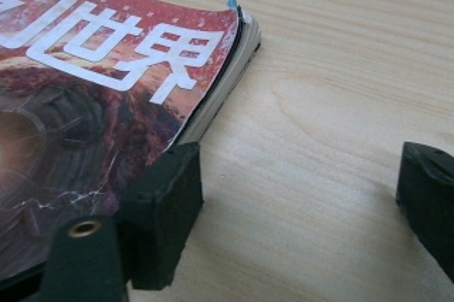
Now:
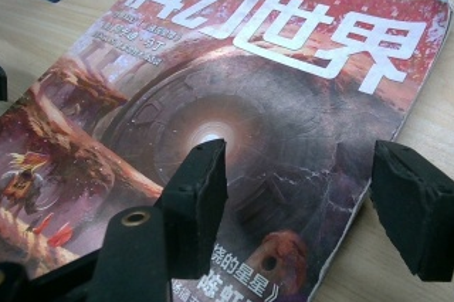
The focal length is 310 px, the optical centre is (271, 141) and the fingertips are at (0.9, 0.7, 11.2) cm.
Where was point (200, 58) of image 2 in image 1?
out of view
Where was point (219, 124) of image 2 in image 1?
out of view
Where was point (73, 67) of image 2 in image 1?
out of view
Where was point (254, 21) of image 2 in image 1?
[57, 31]
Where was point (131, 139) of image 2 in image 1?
out of view
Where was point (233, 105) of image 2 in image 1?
[8, 124]
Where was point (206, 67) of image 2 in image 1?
out of view
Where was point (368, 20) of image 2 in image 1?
[175, 31]
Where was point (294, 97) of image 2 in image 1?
[80, 111]
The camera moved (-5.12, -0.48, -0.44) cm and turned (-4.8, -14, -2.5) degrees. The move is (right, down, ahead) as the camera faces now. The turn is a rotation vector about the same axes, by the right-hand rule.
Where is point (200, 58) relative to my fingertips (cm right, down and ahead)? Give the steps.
In image 1: out of view, so can't triangulate
Depth ≈ 15.6 cm
Right of the camera = (x - centre x) × depth / focal length = (200 - 271) × 15.6 / 310 = -3.6 cm
Down from the camera = (y - centre y) × depth / focal length = (58 - 141) × 15.6 / 310 = -4.2 cm
From the fingertips = (right, down, depth) - fingertips = (-3.6, -4.2, 15.6) - (0.9, 0.7, 11.2) = (-4.5, -4.9, 4.4) cm
Between the fingers? no
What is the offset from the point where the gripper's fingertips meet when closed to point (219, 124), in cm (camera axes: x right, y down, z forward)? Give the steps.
In image 1: out of view, so can't triangulate
Depth ≈ 13.6 cm
Right of the camera = (x - centre x) × depth / focal length = (219 - 271) × 13.6 / 310 = -2.3 cm
Down from the camera = (y - centre y) × depth / focal length = (124 - 141) × 13.6 / 310 = -0.7 cm
From the fingertips = (right, down, depth) - fingertips = (-2.3, -0.7, 13.6) - (0.9, 0.7, 11.2) = (-3.2, -1.4, 2.4) cm
Between the fingers? no
